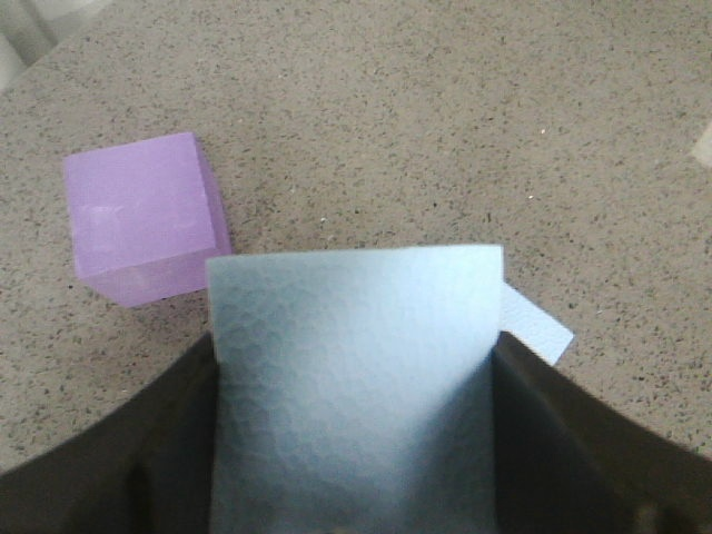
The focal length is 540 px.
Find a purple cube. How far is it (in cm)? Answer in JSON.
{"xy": [147, 216], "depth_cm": 24.3}
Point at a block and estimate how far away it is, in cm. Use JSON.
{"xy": [354, 406], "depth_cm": 10.0}
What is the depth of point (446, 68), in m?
0.351
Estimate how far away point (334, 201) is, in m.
0.316
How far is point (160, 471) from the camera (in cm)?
7.5
